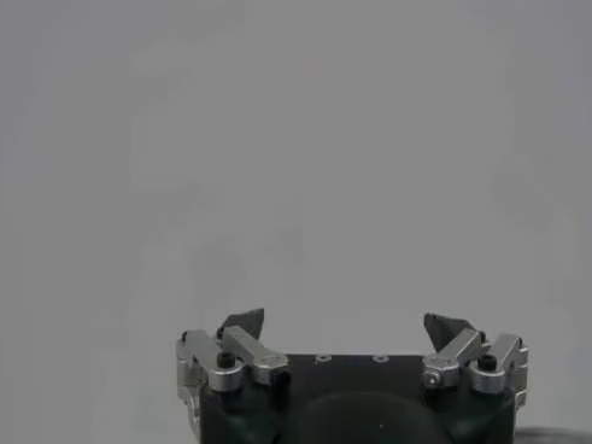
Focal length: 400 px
Query: What's the camera's distance to pixel (x=280, y=256)? Use millimetres. No need to be exact.
Result: About 505 mm.
Query: What distance is pixel (x=124, y=297) from the camera at? Use millimetres. No need to be exact.
Result: About 487 mm.
Query: What is the depth value of pixel (x=500, y=168)? Use millimetres. No need to be exact.
Result: Roughly 535 mm from the viewpoint.
Query: What depth would a depth sensor at the camera report for pixel (x=239, y=190)? Use millimetres. No need to be exact.
Result: It's about 498 mm away.
Query: I'm wondering how far pixel (x=280, y=256) is from pixel (x=195, y=69). Use millimetres. No need to be exact.
Result: 248 mm or so.
Query: What's the camera's distance to pixel (x=15, y=239)? Use millimetres. No need to be exact.
Result: Looks like 469 mm.
Query: Camera-to-pixel (x=195, y=69) range? Use millimetres. No need to be exact.
Result: The depth is 485 mm.
Query: If you measured straight from pixel (x=500, y=168) to pixel (x=239, y=190) with a ruler, what would you get? Use millimetres. No need to be exact.
Result: That's roughly 360 mm.
